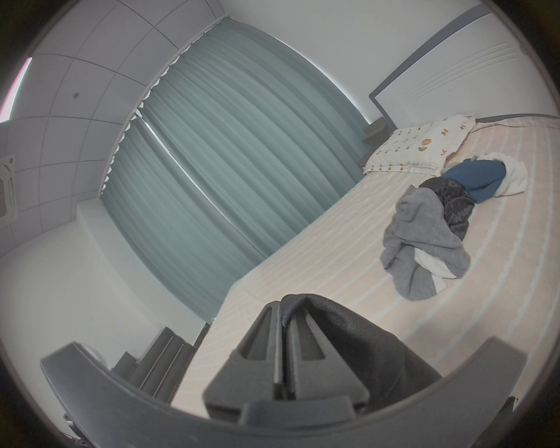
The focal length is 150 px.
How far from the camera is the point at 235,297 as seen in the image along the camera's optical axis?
1.047m

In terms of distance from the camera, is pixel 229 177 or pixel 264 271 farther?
pixel 229 177

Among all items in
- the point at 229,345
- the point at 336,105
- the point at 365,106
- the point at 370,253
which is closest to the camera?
the point at 370,253

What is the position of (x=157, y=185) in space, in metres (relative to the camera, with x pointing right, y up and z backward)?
(-1.443, 0.464, -1.461)

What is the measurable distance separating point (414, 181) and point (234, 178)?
4.540 ft

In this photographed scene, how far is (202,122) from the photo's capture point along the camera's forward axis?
1249 mm

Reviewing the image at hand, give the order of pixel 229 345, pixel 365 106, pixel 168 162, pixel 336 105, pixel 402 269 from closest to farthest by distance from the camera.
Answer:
pixel 402 269 → pixel 229 345 → pixel 365 106 → pixel 336 105 → pixel 168 162

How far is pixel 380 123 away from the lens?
38.66 inches

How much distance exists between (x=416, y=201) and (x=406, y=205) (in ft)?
0.094

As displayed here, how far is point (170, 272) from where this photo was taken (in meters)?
1.806

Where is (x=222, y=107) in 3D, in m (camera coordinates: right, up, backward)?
(-0.560, 1.151, -1.202)

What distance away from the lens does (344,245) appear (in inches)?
23.66

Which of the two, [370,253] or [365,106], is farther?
[365,106]

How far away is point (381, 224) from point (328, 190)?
93.8 centimetres

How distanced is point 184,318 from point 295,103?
307.7cm

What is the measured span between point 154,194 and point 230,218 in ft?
3.491

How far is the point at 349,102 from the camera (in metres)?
1.124

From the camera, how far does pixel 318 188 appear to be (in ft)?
4.537

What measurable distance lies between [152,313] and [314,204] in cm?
252.4

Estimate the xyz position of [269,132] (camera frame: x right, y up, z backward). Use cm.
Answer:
(-9.4, 84.8, -126.3)

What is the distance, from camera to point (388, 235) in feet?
1.190

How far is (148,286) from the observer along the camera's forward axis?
1.685m

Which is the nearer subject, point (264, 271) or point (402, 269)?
point (402, 269)
